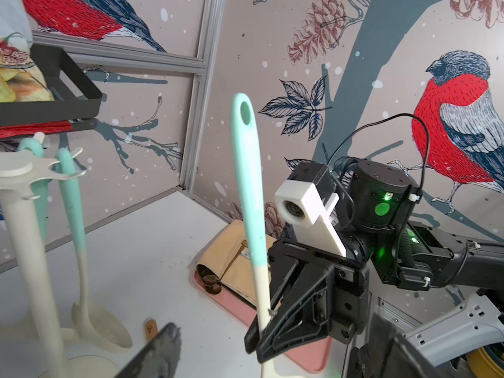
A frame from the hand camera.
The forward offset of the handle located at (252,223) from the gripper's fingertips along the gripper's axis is 0.07m.
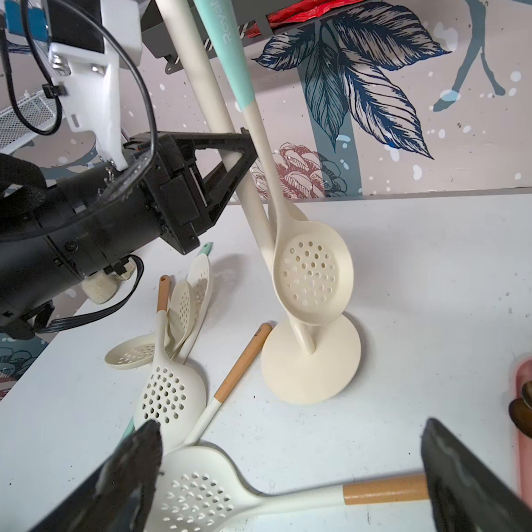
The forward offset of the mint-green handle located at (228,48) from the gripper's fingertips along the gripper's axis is 0.17m.
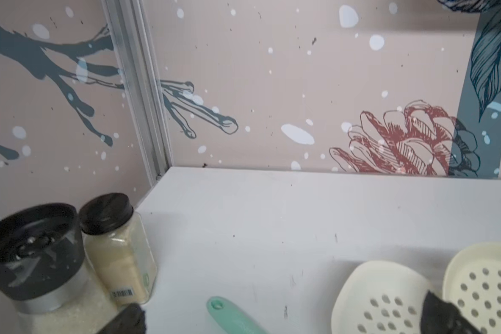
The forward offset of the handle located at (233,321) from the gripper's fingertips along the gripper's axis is 0.11m.
